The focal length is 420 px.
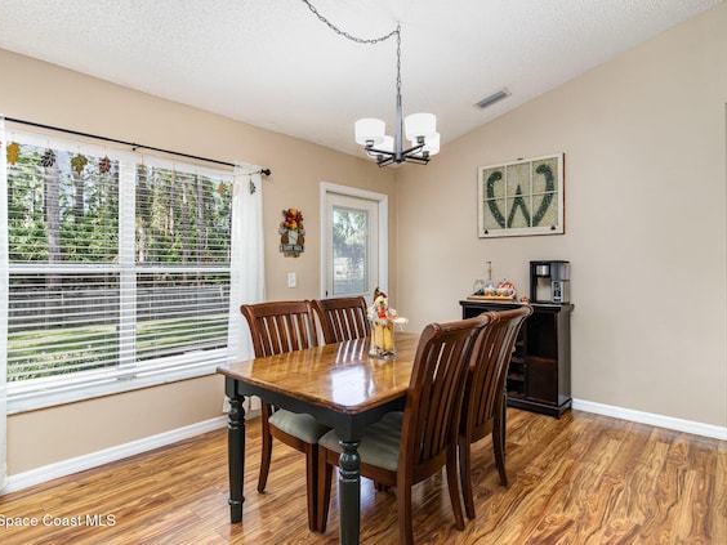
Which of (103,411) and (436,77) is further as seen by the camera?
(436,77)

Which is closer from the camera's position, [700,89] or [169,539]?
[169,539]

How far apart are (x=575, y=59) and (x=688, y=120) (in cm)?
94

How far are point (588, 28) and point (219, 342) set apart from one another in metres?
3.49

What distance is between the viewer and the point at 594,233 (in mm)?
3537

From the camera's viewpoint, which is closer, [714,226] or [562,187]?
[714,226]

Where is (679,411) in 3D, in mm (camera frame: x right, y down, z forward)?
(2378, 1046, 3178)

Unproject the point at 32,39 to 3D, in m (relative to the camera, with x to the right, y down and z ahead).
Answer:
(-1.75, -1.23, 2.18)

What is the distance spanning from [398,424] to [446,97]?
2739 mm

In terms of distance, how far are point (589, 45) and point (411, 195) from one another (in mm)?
2135

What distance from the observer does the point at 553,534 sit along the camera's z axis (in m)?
1.91

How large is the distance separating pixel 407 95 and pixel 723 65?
86.9 inches

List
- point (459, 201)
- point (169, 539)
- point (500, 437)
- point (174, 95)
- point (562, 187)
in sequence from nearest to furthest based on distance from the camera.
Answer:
point (169, 539), point (500, 437), point (174, 95), point (562, 187), point (459, 201)

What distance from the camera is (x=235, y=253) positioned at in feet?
10.5

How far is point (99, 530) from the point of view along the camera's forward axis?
193cm

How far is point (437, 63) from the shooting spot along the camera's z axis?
9.94 feet

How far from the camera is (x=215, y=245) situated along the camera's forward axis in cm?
317

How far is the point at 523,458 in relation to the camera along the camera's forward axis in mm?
2699

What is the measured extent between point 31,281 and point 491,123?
3.91 metres

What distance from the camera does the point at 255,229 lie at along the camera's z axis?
3282mm

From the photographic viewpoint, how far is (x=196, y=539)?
1.87 metres

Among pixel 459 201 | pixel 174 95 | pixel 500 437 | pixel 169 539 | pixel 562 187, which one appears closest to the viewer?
pixel 169 539

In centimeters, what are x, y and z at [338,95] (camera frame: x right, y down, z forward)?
(-20, -137, 323)
